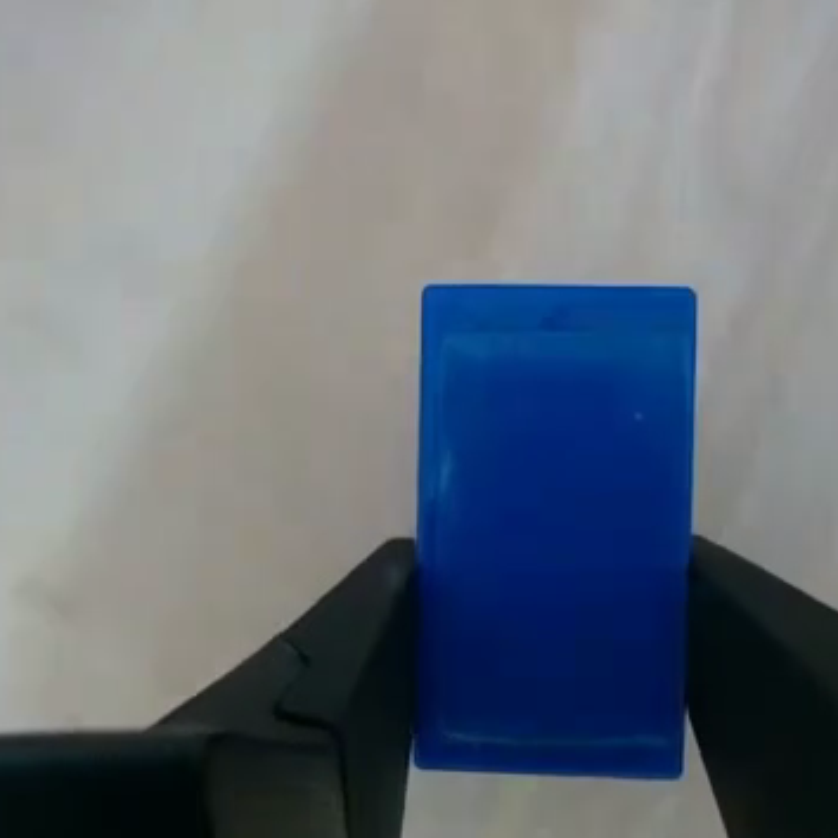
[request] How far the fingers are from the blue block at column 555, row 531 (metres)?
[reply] Approximately 0.018 metres
